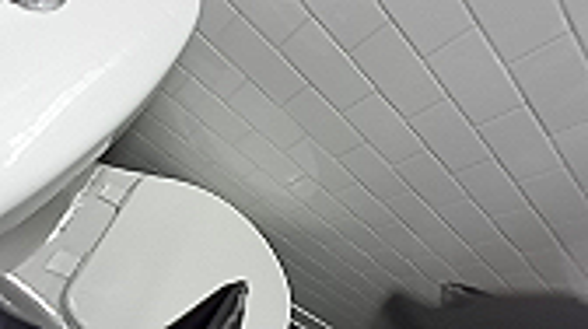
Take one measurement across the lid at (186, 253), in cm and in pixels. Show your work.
Physical size: about 35.0 cm
Endpoints: (96, 253), (271, 253)
Size in the image = 271 - 96 = 175 px
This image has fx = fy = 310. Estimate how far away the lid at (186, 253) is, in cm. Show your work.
Distance = focal length * physical size / size in the image = 310 * 35.0 / 175 = 62.0 cm
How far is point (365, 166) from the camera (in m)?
0.62
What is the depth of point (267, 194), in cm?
75.1
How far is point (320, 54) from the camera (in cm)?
48.9
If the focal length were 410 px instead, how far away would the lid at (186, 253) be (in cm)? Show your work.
Distance = focal length * physical size / size in the image = 410 * 35.0 / 175 = 82.0 cm
